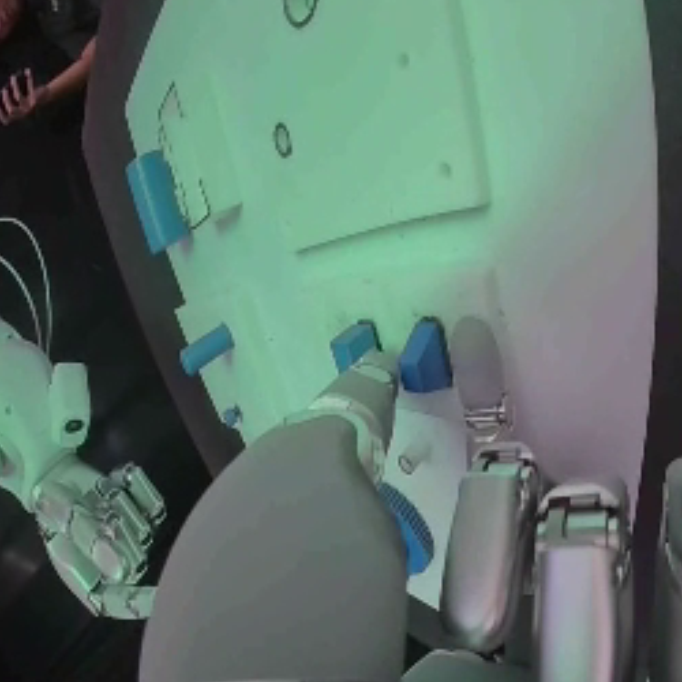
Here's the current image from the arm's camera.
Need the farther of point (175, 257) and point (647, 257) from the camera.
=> Point (175, 257).
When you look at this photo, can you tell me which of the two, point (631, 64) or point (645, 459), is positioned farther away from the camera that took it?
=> Point (645, 459).
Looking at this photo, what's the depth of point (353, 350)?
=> 6.1 inches.
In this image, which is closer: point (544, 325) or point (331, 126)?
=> Point (544, 325).
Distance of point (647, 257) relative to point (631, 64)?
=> 1.7 inches.
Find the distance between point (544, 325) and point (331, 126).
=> 3.9 inches.
